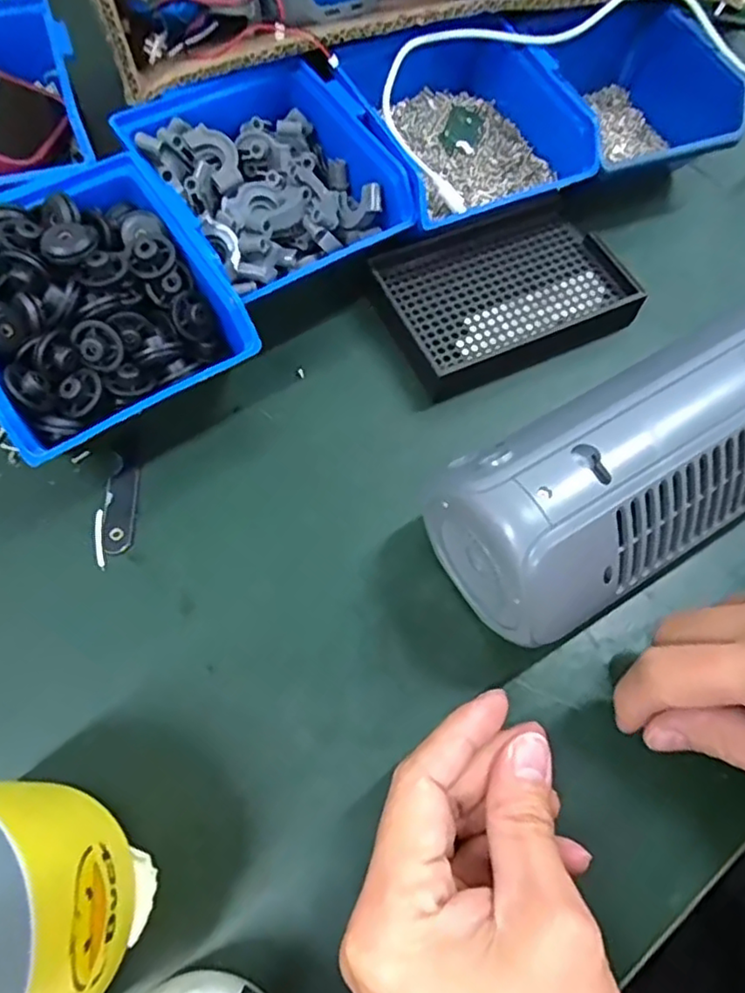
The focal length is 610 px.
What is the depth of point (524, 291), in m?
0.347
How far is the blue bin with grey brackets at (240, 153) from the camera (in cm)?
34.2
